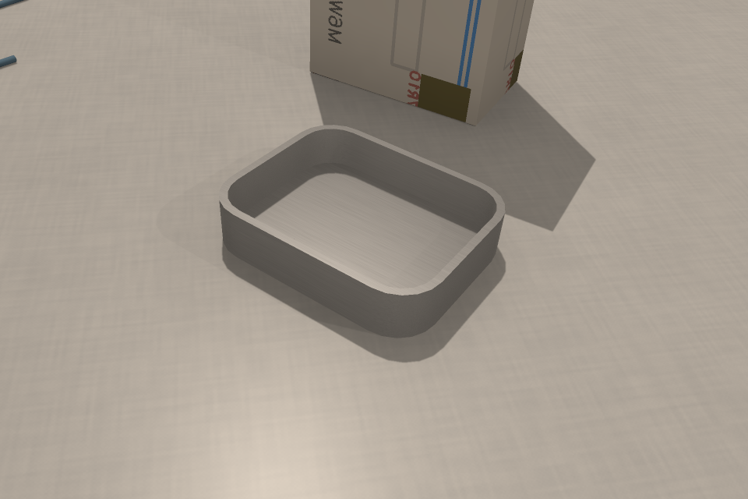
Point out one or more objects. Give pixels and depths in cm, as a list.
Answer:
- tray (362, 227): 28.2 cm

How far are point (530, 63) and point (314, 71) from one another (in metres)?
0.124

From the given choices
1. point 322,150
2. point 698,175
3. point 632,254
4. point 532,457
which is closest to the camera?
point 532,457

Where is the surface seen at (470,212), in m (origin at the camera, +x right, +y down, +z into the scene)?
(0.038, -0.015, 0.287)

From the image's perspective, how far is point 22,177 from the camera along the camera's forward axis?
29.7 centimetres

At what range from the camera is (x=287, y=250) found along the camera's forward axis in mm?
247

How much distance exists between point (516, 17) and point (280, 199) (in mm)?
150

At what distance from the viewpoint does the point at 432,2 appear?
326 mm

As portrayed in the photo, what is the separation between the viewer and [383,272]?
0.262 metres

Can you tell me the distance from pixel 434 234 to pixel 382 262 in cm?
2.7

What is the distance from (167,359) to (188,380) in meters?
0.011

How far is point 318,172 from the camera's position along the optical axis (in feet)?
1.010

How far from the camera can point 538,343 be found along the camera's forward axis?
0.245 metres

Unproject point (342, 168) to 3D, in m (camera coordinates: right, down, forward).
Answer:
(-0.014, -0.035, 0.311)

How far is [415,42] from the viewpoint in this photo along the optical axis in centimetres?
34.1

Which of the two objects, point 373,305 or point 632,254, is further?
point 632,254

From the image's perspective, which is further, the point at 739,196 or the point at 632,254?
the point at 739,196

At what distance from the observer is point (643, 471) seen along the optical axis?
20.9 cm
